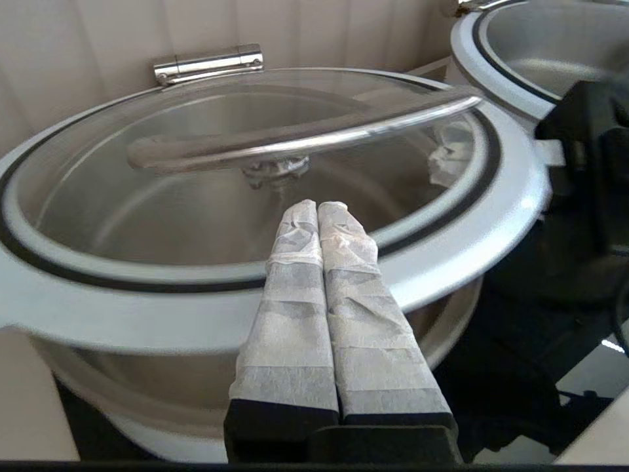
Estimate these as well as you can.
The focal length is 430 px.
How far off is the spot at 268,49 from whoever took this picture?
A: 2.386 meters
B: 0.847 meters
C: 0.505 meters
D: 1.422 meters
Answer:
C
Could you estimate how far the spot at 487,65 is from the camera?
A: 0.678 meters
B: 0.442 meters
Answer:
B
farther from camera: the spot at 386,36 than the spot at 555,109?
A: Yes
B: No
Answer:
A
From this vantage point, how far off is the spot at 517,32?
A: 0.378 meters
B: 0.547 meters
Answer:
B
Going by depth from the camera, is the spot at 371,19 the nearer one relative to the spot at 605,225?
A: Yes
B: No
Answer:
B
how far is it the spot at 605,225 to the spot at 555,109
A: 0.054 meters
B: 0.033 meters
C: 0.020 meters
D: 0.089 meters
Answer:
D
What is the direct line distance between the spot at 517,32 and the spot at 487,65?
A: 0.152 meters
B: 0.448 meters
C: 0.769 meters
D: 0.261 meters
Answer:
A
